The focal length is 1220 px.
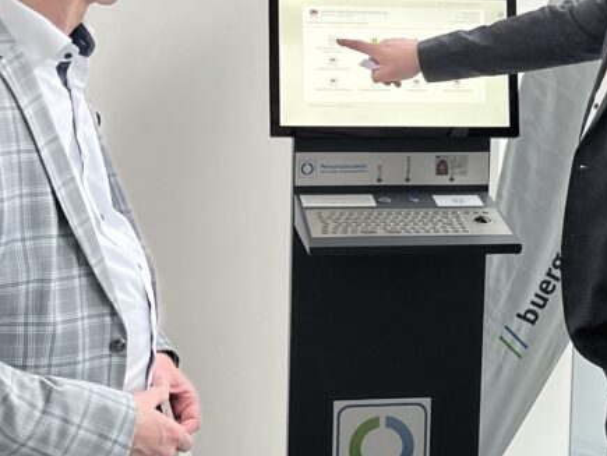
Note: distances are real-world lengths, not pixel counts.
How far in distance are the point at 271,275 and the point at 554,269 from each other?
0.71 meters

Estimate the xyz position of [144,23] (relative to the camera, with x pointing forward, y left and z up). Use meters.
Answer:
(2.54, 0.33, 0.43)

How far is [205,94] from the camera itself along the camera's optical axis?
2.69m

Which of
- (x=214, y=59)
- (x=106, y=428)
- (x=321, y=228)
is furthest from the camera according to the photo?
(x=214, y=59)

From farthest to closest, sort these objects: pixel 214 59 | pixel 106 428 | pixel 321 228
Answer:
pixel 214 59 → pixel 321 228 → pixel 106 428

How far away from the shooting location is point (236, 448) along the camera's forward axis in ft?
9.66

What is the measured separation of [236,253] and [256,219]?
9 centimetres

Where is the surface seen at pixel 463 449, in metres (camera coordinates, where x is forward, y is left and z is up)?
(2.51, -0.33, -0.46)

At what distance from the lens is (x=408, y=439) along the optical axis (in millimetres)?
2487

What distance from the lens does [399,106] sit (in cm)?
242

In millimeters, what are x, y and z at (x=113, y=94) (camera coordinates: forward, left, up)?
(2525, 385, 275)

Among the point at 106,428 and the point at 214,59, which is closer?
the point at 106,428

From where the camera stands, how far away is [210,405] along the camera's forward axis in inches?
113

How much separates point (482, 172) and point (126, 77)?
757mm

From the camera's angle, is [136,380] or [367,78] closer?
[136,380]

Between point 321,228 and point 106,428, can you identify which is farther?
point 321,228

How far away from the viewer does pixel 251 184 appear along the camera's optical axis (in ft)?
9.31

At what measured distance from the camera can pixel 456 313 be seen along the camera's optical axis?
244cm

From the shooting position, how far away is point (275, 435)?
3027 millimetres

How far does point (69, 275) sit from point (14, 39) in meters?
0.31

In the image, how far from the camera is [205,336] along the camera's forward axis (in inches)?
111

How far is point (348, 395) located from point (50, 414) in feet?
3.31

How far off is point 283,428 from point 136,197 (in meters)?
0.77
